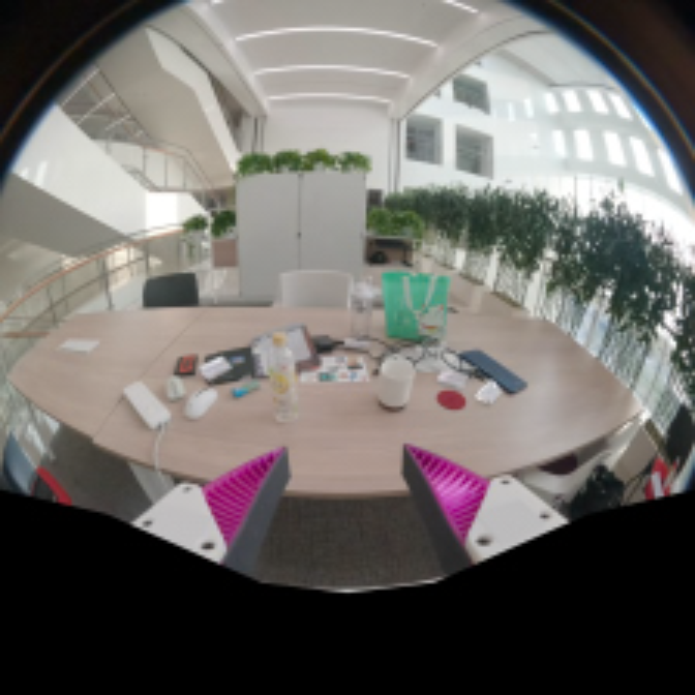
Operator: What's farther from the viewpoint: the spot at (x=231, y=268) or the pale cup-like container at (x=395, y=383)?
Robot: The spot at (x=231, y=268).
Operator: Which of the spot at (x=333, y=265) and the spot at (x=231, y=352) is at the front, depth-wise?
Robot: The spot at (x=231, y=352).
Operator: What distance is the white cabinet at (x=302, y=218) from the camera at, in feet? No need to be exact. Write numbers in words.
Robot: Ten feet.
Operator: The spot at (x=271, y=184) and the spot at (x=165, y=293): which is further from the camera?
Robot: The spot at (x=271, y=184).
